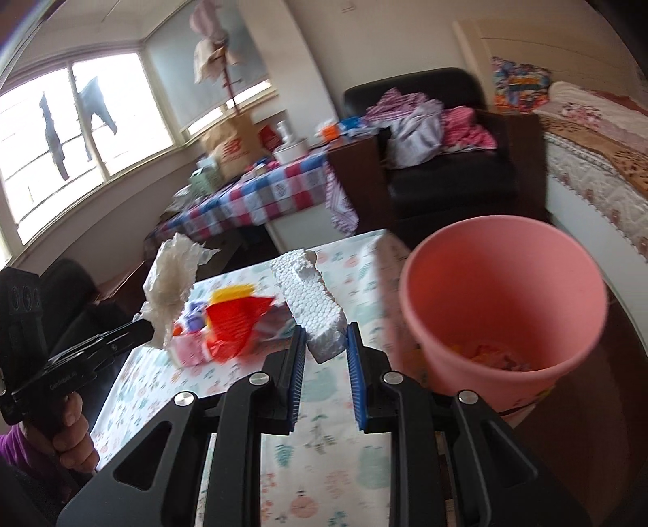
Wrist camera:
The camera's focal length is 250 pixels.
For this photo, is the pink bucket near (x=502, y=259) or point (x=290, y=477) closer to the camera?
Point (x=290, y=477)
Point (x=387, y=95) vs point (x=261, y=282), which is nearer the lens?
Point (x=261, y=282)
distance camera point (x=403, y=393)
7.1 cm
